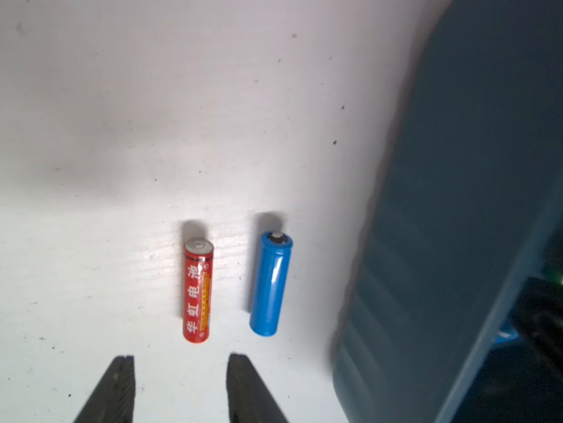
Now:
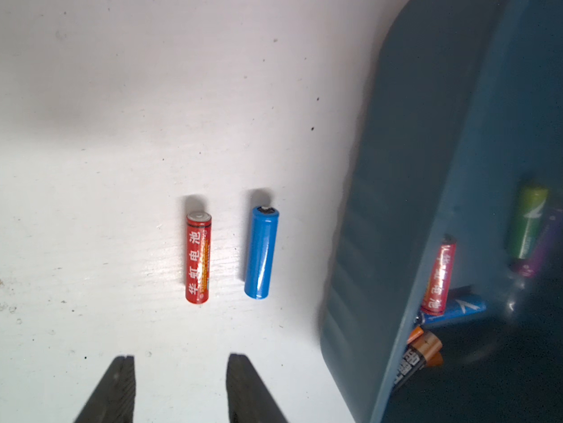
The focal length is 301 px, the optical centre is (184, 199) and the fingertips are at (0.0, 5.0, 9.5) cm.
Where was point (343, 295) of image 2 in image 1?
[364, 334]
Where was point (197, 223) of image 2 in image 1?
[197, 256]
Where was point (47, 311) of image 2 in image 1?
[23, 349]
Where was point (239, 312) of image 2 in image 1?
[243, 345]
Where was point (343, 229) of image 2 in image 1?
[365, 257]
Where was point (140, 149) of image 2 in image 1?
[128, 168]
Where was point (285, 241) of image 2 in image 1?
[297, 269]
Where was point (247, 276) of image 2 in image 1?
[252, 310]
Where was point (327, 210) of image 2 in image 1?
[347, 234]
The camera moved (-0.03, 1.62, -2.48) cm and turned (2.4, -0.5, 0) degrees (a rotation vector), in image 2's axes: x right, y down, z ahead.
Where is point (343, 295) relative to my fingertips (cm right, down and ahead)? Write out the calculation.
Match in image 1: (364, 334)
Lens distortion: small
Corrected for the turn = (364, 334) rotated by (-2.4, 0.5, 0) degrees = (371, 350)
Parallax in y = 350 − 295 = 55 px
Pixels from centre = 350 − 199 = 151 px
Depth = (focal length × move down − pixels from centre × move ahead) / parallax = (301 × 1.62 − 151 × (-2.48)) / 55 = (487.62 − (-374.48)) / 55 = 862.1 / 55 = 15.7 cm
Right of the camera ≈ 8.3 cm
Down from the camera ≈ 4.7 cm
From the fingertips = (right, down, depth) − fingertips = (8.3, 4.7, 15.7) − (0.0, 5.0, 9.5) = (8.3, -0.3, 6.2) cm
Between the fingers? no
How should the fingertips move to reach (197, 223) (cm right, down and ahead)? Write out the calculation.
Match in image 1: (197, 256)
Lens distortion: small
Corrected for the turn = (197, 256) rotated by (-2.4, 0.5, 0) degrees = (200, 269)
Parallax in y = 269 − 223 = 46 px
Pixels from centre = 269 − 199 = 70 px
Depth = (focal length × move down − pixels from centre × move ahead) / parallax = (301 × 1.62 − 70 × (-2.48)) / 46 = (487.62 − (-173.6)) / 46 = 661.22 / 46 = 14.4 cm
Right of the camera = (x − centre x) × depth / focal length = (197 − 184) × 14.4 / 301 = 0.6 cm
Down from the camera = (y − centre y) × depth / focal length = (223 − 199) × 14.4 / 301 = 1.1 cm
From the fingertips = (right, down, depth) − fingertips = (0.6, 1.1, 14.4) − (0.0, 5.0, 9.5) = (0.6, -3.9, 4.9) cm
Between the fingers? no
